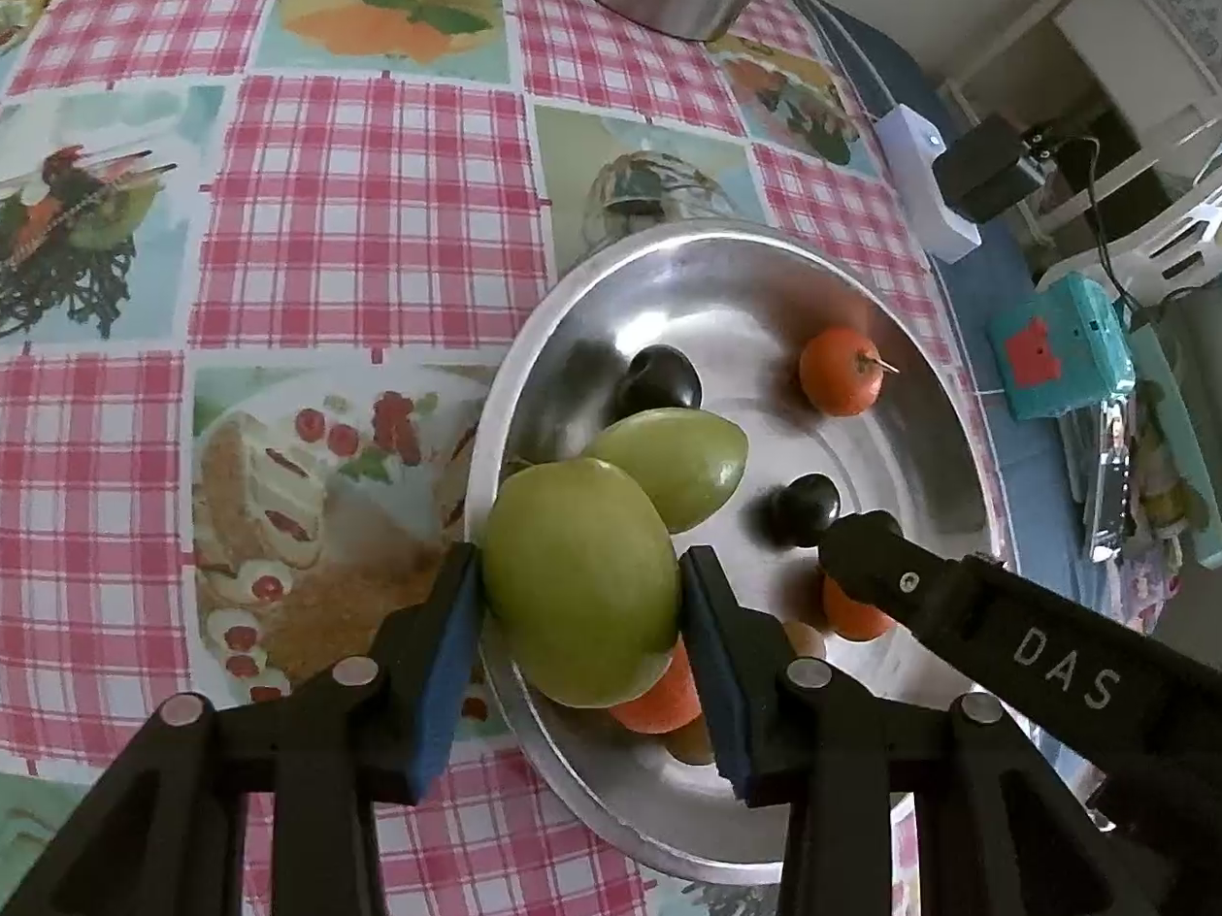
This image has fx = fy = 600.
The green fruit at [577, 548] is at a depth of 10 cm.
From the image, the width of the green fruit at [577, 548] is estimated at 4 cm.
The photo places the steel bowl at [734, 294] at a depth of 22 cm.
